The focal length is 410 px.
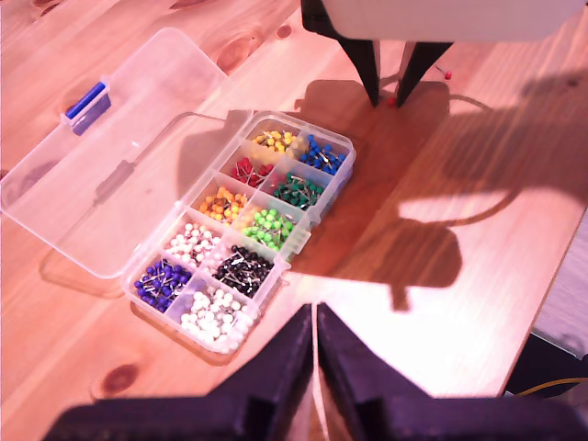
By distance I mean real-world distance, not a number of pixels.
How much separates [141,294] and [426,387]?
0.451 feet

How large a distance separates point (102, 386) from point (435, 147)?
0.208 metres

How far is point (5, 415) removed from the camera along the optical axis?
0.188 meters

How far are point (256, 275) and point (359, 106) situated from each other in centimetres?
12.6

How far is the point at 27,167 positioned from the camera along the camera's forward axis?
0.190 meters

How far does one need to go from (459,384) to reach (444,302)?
35mm

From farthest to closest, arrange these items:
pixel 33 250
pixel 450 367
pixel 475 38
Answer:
pixel 33 250
pixel 450 367
pixel 475 38

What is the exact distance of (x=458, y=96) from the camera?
0.251 m

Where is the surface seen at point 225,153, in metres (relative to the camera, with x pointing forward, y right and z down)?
(0.239, -0.043, -0.041)

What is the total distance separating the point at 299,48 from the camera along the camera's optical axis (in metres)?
0.287

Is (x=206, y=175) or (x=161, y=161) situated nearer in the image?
(x=206, y=175)

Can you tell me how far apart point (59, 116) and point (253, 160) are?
0.144 metres

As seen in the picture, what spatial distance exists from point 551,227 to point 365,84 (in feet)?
0.399

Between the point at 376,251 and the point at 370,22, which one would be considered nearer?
the point at 370,22

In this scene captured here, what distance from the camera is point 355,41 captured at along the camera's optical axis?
0.682 feet

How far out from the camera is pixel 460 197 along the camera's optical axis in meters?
0.217

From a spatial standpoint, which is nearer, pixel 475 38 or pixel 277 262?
pixel 475 38

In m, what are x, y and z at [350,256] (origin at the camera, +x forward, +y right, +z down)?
(0.208, 0.025, 0.016)

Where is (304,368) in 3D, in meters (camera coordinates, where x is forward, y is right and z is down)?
(0.102, 0.001, 0.035)

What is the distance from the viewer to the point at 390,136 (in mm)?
242

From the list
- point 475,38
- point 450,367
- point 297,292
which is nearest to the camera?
point 475,38

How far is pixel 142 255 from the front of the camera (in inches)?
8.34

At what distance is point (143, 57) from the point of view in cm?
21.9
